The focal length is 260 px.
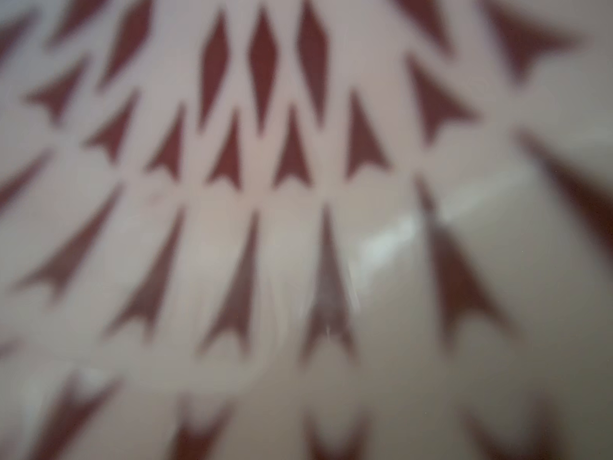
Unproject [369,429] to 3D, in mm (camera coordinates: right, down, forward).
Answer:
(12, 36, 51)

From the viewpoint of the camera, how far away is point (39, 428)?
0.090m

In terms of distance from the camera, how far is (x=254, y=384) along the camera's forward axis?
6.0 centimetres

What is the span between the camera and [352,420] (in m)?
0.065

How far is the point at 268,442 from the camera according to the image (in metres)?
0.056

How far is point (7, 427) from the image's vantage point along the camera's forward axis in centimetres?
9.2

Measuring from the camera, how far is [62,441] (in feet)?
0.289

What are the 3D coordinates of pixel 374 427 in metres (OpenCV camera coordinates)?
(0.013, 0.036, 0.051)

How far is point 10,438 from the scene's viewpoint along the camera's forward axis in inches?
3.62

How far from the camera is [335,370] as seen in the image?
5.3cm

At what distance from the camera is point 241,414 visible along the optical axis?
6.6 centimetres
